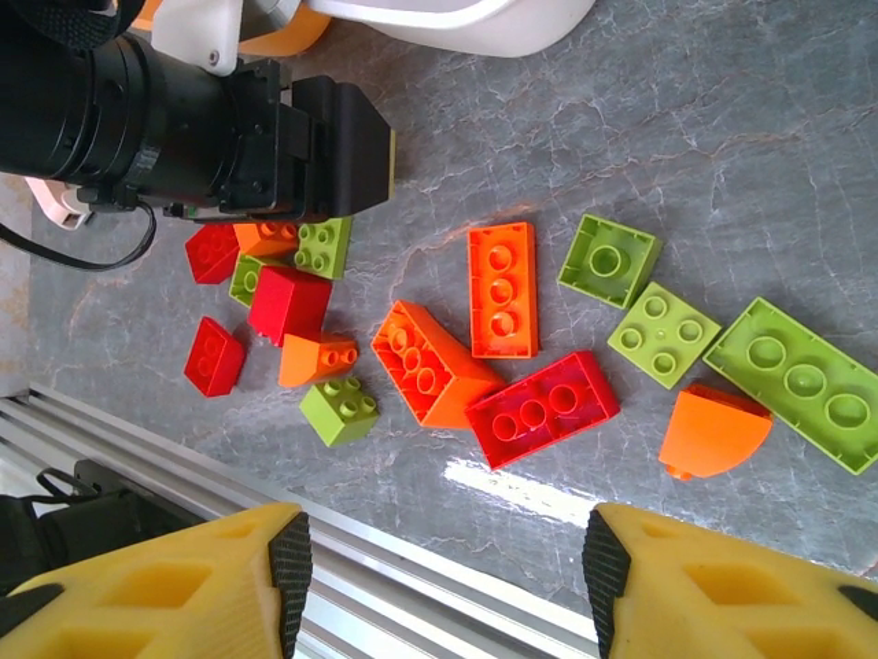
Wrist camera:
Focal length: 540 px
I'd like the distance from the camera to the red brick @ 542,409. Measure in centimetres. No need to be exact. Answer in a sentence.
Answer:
Relative to the camera, the red brick @ 542,409 sits at a depth of 25cm.
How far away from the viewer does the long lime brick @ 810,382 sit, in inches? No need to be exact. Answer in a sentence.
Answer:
From the lens, the long lime brick @ 810,382 is about 8in away.
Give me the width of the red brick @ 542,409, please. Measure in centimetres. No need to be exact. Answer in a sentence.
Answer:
From the image, the width of the red brick @ 542,409 is estimated at 3cm.
